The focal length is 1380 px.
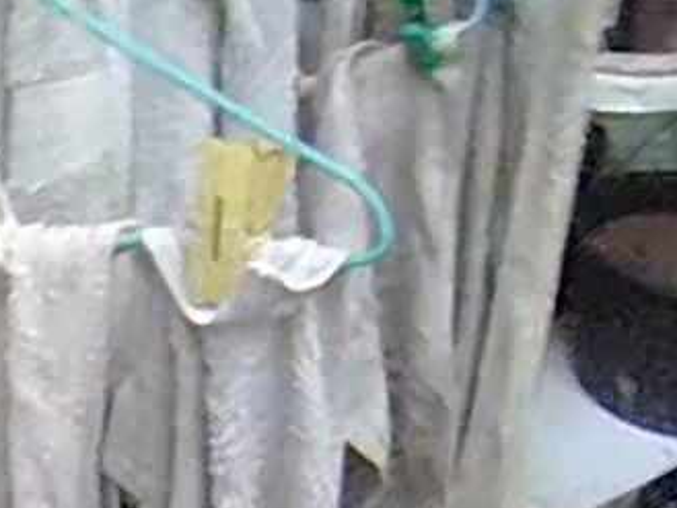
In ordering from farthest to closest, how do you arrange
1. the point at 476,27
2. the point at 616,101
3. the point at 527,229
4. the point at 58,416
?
the point at 616,101
the point at 527,229
the point at 476,27
the point at 58,416

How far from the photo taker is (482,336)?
2.930 ft

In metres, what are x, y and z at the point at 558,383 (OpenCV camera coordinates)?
(0.208, 0.123, 1.315)

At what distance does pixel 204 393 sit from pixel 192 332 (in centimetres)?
2.9

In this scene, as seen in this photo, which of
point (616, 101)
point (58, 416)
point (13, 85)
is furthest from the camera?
point (616, 101)

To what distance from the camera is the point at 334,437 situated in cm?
52.3

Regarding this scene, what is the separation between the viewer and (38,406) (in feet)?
1.77

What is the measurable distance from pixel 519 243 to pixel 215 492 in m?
0.41

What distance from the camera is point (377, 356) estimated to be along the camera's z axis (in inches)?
32.63

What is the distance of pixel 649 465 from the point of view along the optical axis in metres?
1.38

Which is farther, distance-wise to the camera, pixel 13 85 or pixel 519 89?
pixel 519 89

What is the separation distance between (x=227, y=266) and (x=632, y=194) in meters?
0.98

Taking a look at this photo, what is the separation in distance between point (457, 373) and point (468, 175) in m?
0.13

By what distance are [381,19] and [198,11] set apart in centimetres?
25.2

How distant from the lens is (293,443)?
52.9cm

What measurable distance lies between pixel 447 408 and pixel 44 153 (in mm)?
325

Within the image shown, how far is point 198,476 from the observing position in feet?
1.80

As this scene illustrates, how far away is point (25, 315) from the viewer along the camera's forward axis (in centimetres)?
52.1

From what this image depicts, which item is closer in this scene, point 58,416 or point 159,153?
point 58,416

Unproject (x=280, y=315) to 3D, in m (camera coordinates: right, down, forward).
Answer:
(-0.021, 0.022, 0.489)

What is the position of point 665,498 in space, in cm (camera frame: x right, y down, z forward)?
(43.9, 32.9, 187.7)

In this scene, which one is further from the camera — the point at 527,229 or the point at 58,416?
the point at 527,229

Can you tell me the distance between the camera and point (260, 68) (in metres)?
0.67
